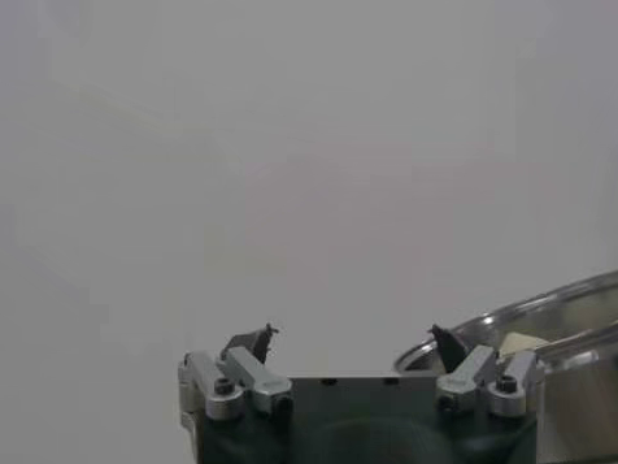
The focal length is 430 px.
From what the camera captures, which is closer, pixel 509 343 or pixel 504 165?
pixel 509 343

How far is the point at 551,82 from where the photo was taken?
78.3cm

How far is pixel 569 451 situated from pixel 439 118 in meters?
0.596

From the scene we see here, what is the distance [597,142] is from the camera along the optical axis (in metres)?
0.768

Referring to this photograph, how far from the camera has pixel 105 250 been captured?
2.102 feet

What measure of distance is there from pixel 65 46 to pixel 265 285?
48.5 centimetres

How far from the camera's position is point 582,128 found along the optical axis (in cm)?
77.0

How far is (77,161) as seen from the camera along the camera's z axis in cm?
65.6

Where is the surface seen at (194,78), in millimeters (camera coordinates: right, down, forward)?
(-185, -247, 702)

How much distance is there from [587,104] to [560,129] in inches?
3.32

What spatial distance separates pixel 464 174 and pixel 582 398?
0.525 metres

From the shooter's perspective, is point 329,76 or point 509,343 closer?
point 509,343

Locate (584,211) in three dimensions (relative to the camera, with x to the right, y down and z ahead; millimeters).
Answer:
(494, -37, 736)

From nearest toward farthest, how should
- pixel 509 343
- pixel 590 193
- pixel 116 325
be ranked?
1. pixel 509 343
2. pixel 116 325
3. pixel 590 193

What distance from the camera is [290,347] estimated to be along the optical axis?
64.5 cm

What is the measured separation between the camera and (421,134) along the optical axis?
734mm

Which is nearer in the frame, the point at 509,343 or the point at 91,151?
the point at 509,343

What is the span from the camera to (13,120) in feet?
2.149

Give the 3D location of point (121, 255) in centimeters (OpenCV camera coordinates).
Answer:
(-27.6, 3.5, 64.2)

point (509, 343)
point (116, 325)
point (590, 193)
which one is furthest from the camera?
point (590, 193)

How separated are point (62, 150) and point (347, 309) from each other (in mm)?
493

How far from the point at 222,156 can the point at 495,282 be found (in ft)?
1.608

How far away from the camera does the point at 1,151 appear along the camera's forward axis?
0.646m
